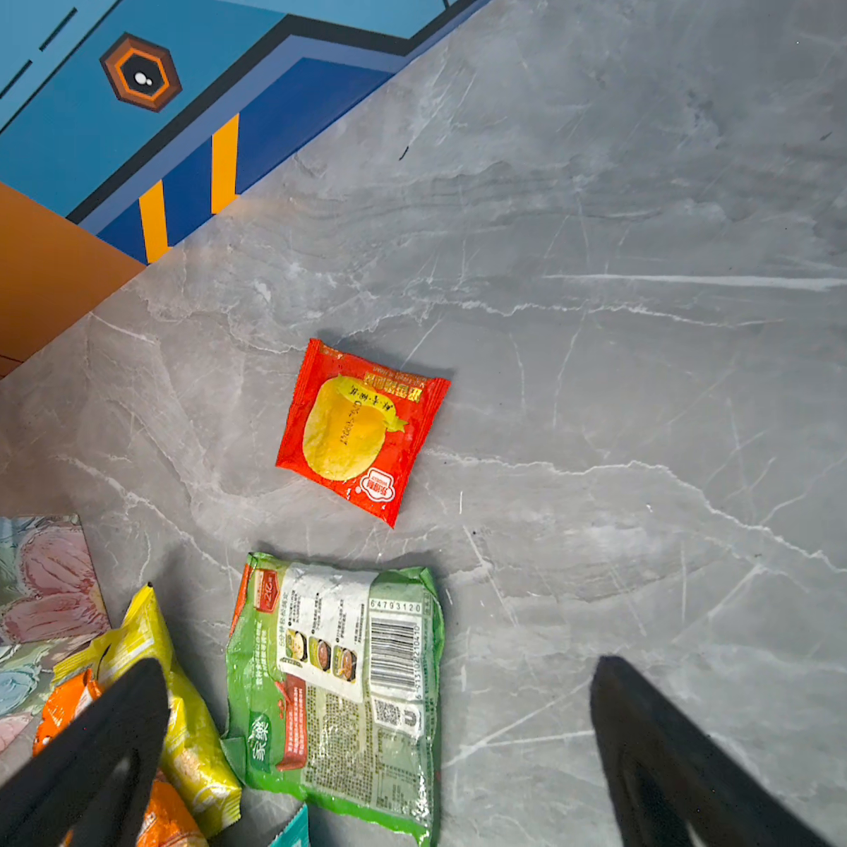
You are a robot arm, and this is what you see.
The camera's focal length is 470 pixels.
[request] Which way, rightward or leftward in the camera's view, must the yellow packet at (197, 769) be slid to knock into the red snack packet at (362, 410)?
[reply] Rightward
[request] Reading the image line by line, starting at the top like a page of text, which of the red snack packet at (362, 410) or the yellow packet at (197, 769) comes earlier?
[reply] The red snack packet
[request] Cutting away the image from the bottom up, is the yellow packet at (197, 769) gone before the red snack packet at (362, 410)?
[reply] Yes
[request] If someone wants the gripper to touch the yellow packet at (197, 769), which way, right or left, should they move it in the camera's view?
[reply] Left
